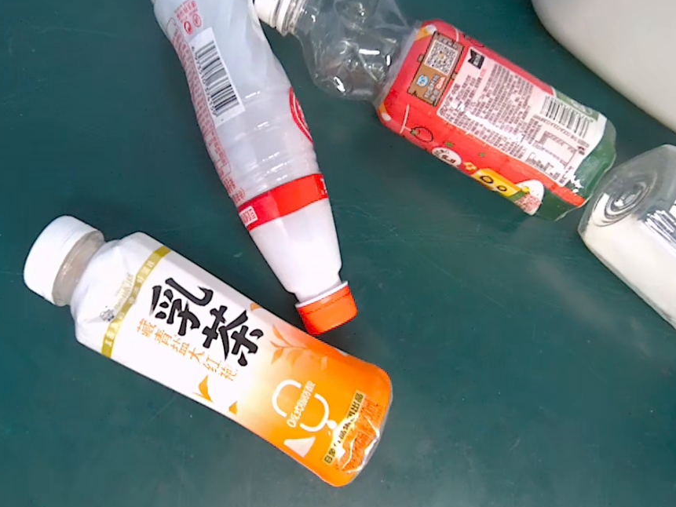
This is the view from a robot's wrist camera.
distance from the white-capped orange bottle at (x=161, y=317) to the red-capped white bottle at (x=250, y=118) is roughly 10.1 centimetres
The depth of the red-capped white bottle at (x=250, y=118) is 26.4 centimetres.
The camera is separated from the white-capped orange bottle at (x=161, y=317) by 24.4 centimetres.
